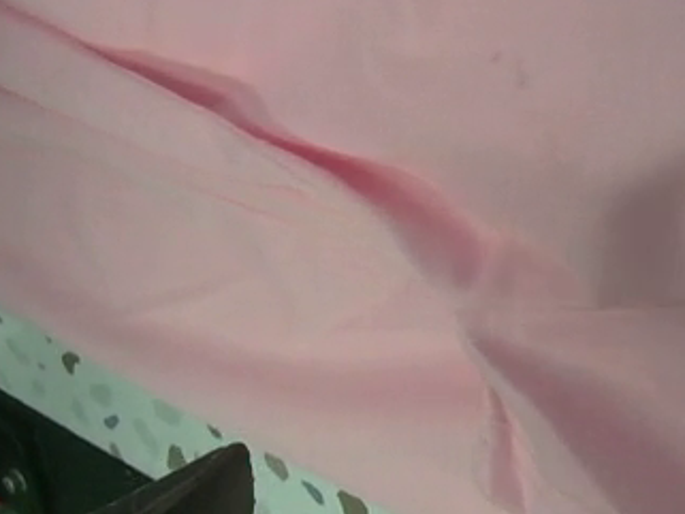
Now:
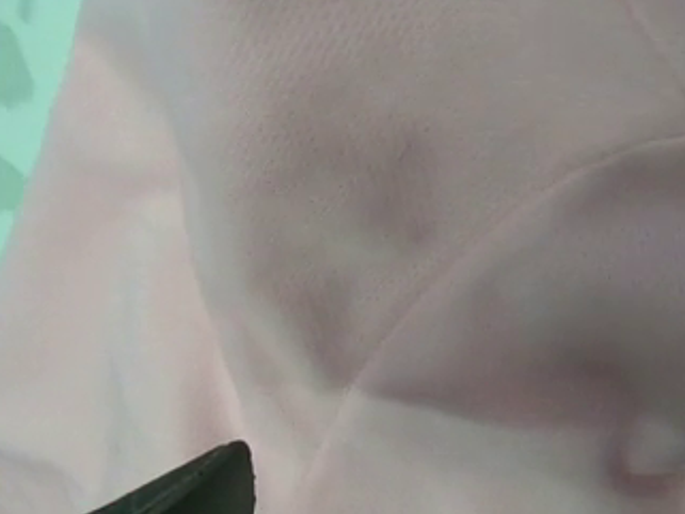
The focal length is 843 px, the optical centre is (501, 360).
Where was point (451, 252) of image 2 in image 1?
out of view
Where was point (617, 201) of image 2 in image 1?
out of view
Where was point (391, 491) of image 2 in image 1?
out of view
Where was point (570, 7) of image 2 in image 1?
out of view
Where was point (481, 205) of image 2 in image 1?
out of view
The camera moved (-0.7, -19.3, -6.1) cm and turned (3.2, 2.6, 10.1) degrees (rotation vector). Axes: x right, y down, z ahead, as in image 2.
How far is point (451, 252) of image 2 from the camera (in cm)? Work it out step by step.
Same point in image 1: out of view, so can't triangulate
Depth ≈ 13.7 cm
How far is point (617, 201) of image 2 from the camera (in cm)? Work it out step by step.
Same point in image 1: out of view, so can't triangulate
Depth ≈ 12.3 cm
